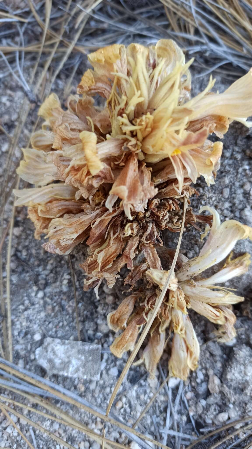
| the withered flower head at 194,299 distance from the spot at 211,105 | 77 mm |
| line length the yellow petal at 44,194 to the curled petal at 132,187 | 47 mm |
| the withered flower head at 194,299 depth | 156 mm |
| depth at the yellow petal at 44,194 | 155 mm |
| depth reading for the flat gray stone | 165 mm |
